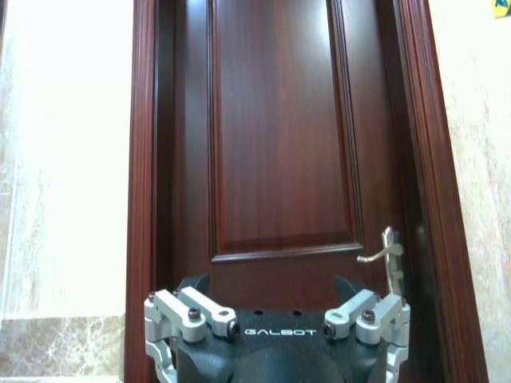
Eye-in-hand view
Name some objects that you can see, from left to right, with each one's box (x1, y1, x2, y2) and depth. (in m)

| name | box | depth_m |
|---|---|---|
| brown wooden door | [171, 0, 403, 309] | 0.806 |
| silver door handle | [357, 227, 404, 296] | 0.710 |

